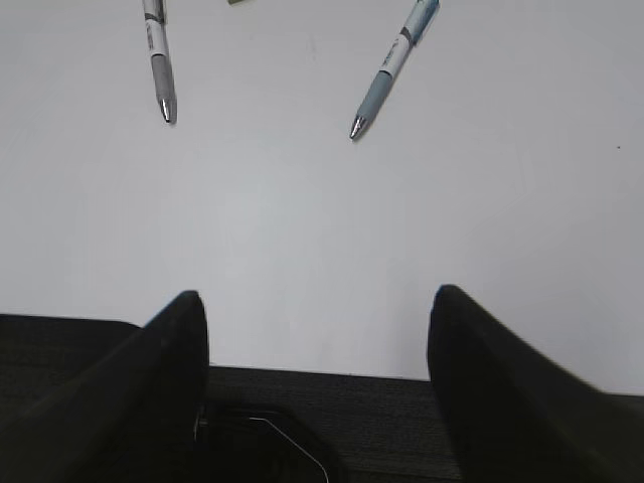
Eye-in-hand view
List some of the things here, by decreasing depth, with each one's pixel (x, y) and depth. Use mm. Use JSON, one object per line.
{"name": "gray and white pen", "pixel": [414, 22], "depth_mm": 361}
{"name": "gray and white pen", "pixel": [162, 91], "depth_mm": 359}

